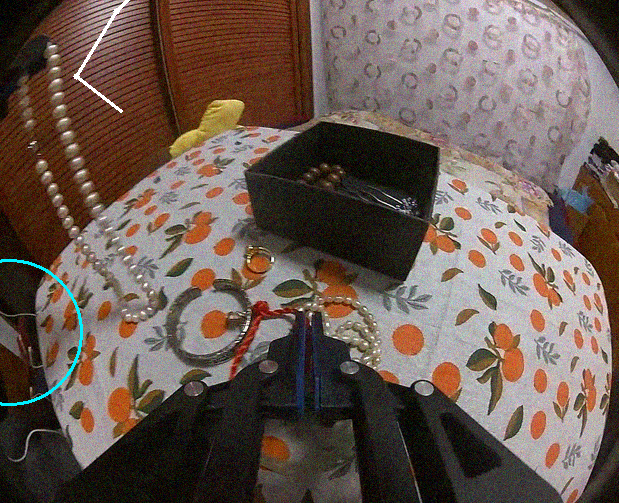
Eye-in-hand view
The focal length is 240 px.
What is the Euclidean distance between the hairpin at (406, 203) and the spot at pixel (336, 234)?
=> approx. 0.080 m
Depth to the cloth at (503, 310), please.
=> approx. 0.136 m
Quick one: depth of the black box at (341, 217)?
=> approx. 0.145 m
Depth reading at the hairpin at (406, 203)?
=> approx. 0.189 m
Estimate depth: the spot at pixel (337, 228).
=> approx. 0.153 m
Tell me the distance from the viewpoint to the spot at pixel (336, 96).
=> approx. 1.806 m
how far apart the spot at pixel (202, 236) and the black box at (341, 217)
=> approx. 0.128 m
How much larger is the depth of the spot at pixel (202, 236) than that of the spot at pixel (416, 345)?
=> approx. 0.071 m
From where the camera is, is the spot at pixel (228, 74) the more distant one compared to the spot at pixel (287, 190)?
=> yes
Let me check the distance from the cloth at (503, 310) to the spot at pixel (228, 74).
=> approx. 1.063 m
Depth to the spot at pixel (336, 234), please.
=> approx. 0.158 m
